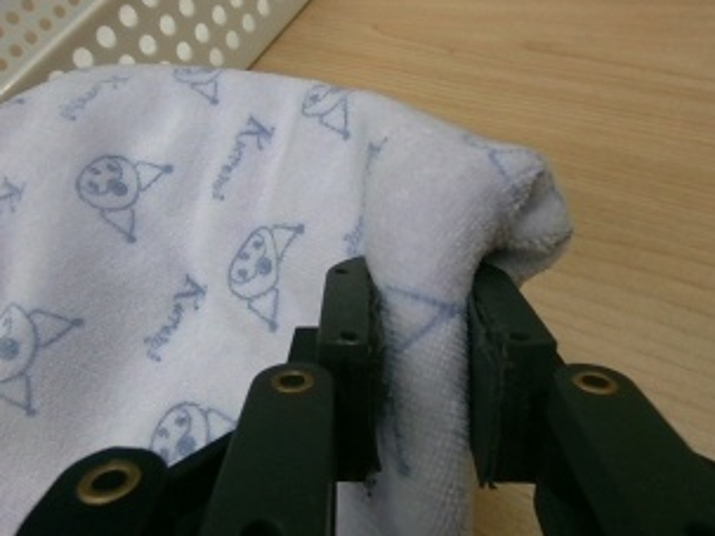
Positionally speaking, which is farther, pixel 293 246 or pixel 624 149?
pixel 624 149

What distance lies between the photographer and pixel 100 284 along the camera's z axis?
0.131 m

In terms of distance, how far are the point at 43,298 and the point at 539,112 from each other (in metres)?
0.197

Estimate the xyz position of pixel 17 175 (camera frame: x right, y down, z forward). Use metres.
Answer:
(-0.094, -0.026, 0.143)

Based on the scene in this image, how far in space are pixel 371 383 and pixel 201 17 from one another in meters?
0.251

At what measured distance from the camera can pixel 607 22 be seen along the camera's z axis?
236 mm

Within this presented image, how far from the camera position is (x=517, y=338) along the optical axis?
7.2 centimetres

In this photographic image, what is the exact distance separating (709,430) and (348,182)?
0.123 m

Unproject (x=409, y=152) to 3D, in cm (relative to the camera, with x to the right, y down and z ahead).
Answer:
(0.9, -2.1, 9.3)

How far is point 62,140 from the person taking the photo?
14.6cm

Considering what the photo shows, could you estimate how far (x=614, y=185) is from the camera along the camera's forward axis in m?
0.191

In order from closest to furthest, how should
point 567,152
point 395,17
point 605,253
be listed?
1. point 605,253
2. point 567,152
3. point 395,17

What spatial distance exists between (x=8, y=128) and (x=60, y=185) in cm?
3.5

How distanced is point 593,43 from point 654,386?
0.161 m

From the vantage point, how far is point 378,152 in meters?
0.098

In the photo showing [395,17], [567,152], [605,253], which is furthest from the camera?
[395,17]

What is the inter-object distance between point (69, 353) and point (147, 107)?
0.076 meters

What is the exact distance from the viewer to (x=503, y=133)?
0.221m

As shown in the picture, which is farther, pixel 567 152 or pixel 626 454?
pixel 567 152

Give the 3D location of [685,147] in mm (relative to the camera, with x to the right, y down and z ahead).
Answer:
(124, -45, 190)

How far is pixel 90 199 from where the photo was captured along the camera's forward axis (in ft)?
0.453

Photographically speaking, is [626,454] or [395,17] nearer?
[626,454]

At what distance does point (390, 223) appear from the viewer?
3.53 inches
